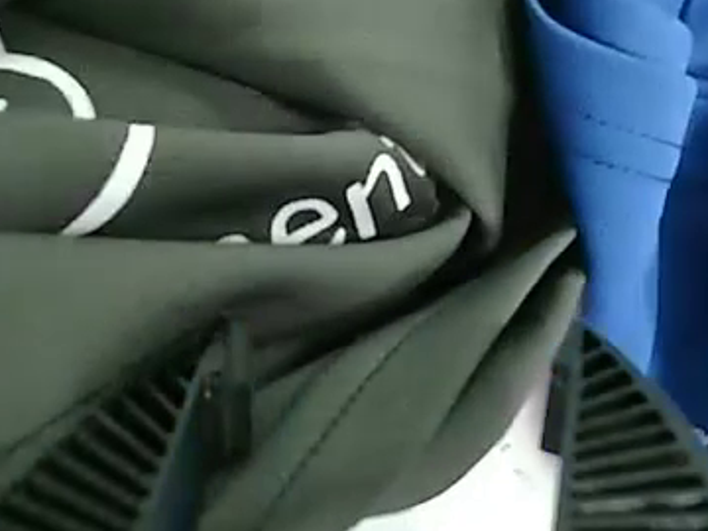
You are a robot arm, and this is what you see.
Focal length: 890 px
### Does the rumpled grey shirt at column 158, row 6 sit beyond the 30 cm mark from the camera? Return JSON.
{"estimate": false}

### Would you say point column 600, row 471 or point column 561, row 162 is farther from the camera? Return JSON.
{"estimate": "point column 561, row 162"}

### What's the camera's distance to point column 526, row 463 (cm)? No need to be exact. Return JSON.
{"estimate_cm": 21}

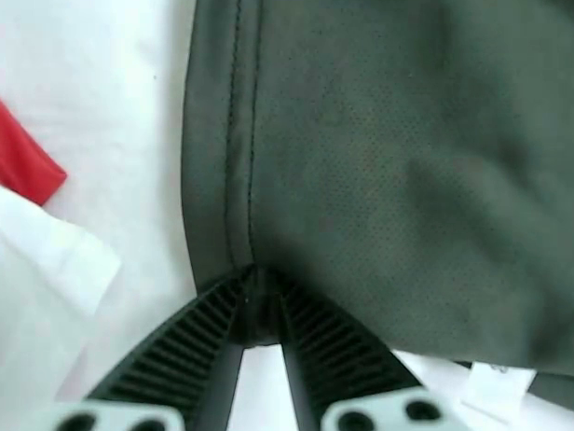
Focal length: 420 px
### Does the shirt at column 381, row 152 sit beyond the 4.9 cm mark from the camera? Return JSON.
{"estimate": true}

### Would you say point column 457, row 190 or point column 349, row 428 is farther from the camera? Return JSON.
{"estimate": "point column 457, row 190"}

### What's the camera's distance to point column 239, row 37 (cm)? No need to be exact. Return JSON.
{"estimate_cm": 12}

